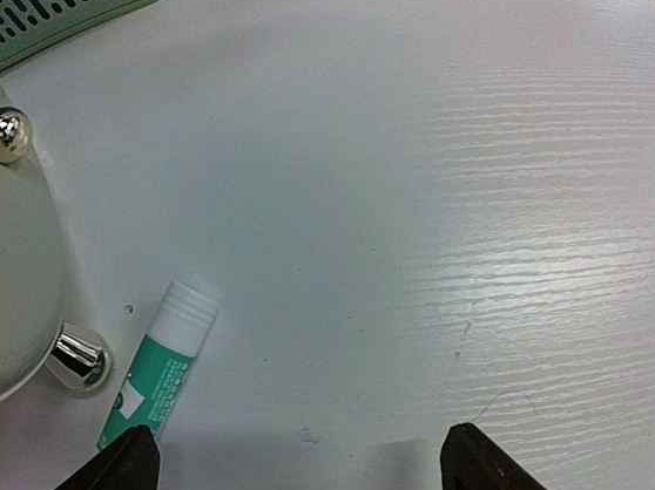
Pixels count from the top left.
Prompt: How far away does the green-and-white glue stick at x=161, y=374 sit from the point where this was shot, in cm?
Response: ~12.1 cm

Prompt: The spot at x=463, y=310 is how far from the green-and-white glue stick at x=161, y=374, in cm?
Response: ~10.5 cm

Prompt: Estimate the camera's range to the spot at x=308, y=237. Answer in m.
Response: ~0.150 m

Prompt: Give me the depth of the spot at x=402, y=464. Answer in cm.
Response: ~11.8 cm

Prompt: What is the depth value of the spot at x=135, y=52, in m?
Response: ~0.206 m

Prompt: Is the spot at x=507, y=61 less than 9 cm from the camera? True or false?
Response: false

